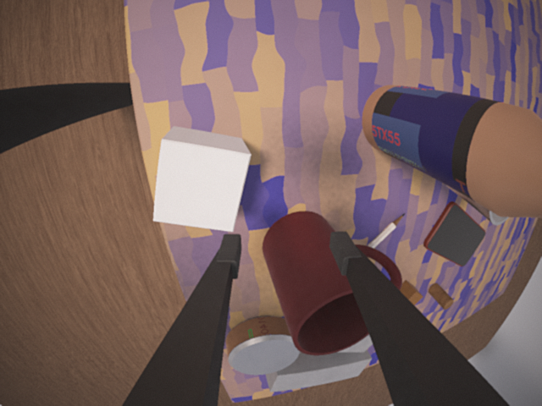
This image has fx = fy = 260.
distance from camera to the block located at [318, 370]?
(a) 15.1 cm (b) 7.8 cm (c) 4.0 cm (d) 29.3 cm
d
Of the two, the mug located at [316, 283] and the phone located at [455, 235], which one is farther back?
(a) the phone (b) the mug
a
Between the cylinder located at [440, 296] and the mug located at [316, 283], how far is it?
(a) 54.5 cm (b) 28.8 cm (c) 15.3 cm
b
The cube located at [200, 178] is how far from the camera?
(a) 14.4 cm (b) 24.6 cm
a
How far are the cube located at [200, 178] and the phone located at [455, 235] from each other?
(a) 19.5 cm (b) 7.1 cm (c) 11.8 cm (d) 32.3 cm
d
